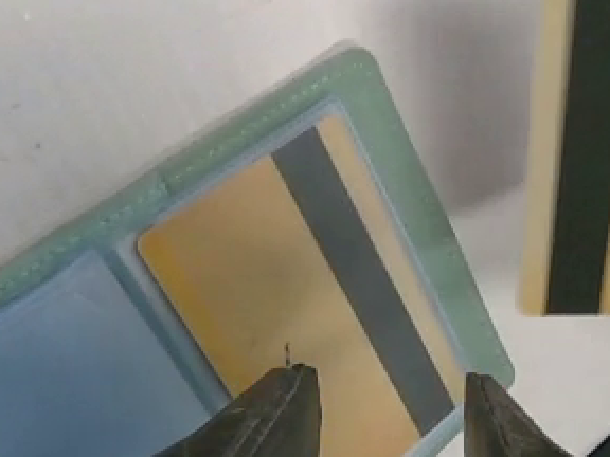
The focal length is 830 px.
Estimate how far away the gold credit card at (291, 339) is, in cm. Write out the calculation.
Actual span: about 5.5 cm
Edge pixels: (226, 383), (409, 261)
Span in pixels = sqrt((409 - 226)^2 + (383 - 261)^2) = 220 px
Distance = focal length * actual span / span in pixels = 830 * 5.5 / 220 = 20.8 cm
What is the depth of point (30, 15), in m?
0.15
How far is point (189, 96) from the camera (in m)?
0.17
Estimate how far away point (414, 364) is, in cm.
21.6
